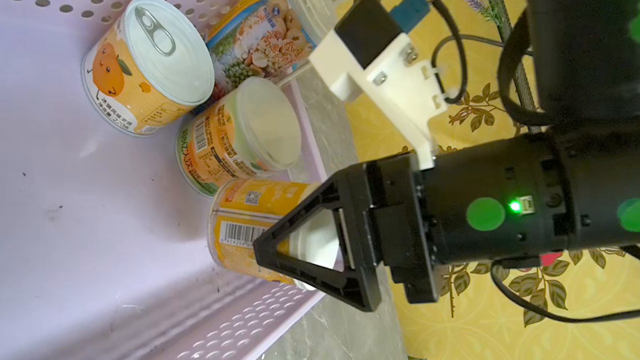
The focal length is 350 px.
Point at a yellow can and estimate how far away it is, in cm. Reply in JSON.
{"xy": [146, 66], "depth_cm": 23.3}
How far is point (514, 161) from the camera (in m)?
0.16
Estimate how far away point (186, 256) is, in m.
0.29
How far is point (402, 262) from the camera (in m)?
0.17
